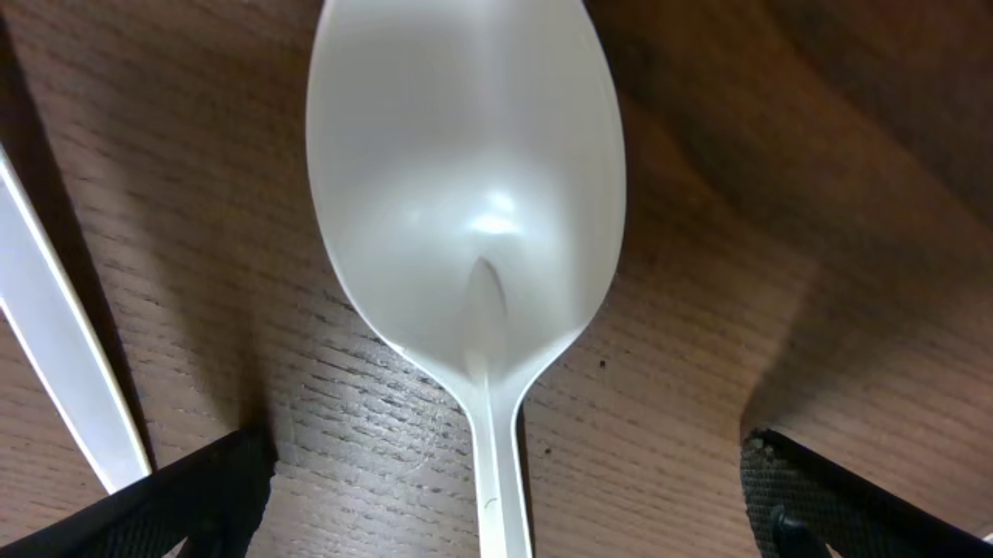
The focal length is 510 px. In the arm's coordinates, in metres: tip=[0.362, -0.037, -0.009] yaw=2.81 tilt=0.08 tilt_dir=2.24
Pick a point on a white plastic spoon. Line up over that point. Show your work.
White plastic spoon: pixel (467, 141)
Spot straight below the gripper: (495, 458)
Offset right in the image ≈ -0.004 m
Offset up in the image ≈ 0.059 m
Image right, in the arm's axes = (cos(yaw), sin(yaw)) = (cos(2.81), sin(2.81)) = (-0.946, 0.326)
Image up, in the arm's axes = (-sin(yaw), cos(yaw)) = (-0.326, -0.946)
Move = offset right × image right + offset up × image up = -0.004 × (-0.946, 0.326) + 0.059 × (-0.326, -0.946) = (-0.015, -0.057) m
Target = tip + move = (0.362, -0.037) + (-0.015, -0.057) = (0.347, -0.094) m
Length of the move = √((-0.015)² + (-0.057)²) = 0.059 m
Lined up already (within 0.02 m)? 0.059 ≥ 0.02, so no
